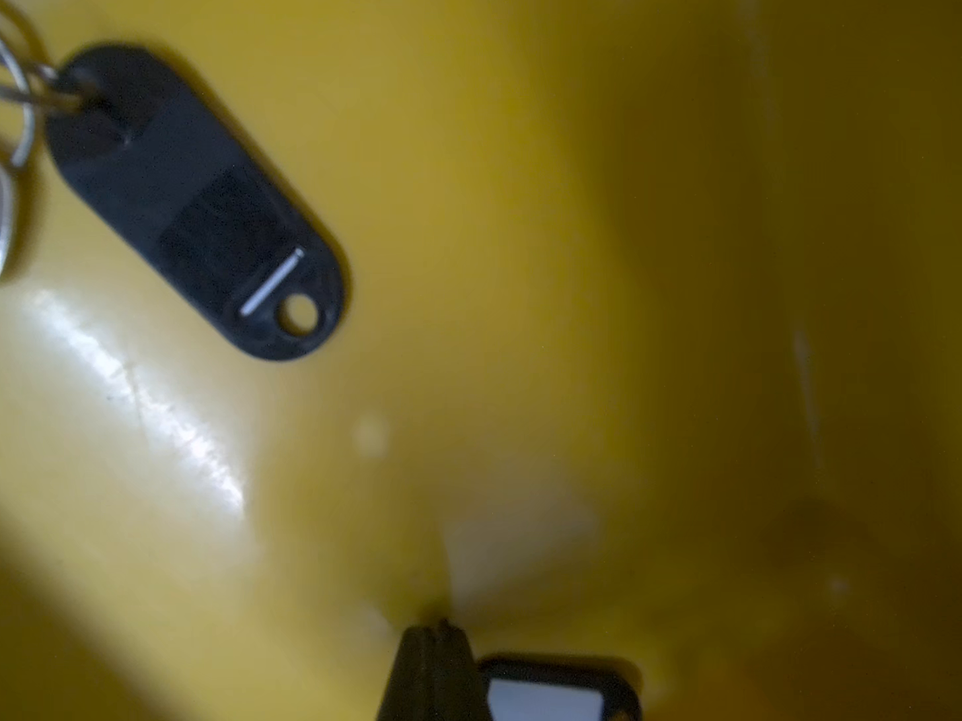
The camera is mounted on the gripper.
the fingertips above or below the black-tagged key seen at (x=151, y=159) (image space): Below.
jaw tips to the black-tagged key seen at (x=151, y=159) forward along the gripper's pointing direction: 0.009 m.
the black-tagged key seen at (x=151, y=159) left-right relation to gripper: Left.
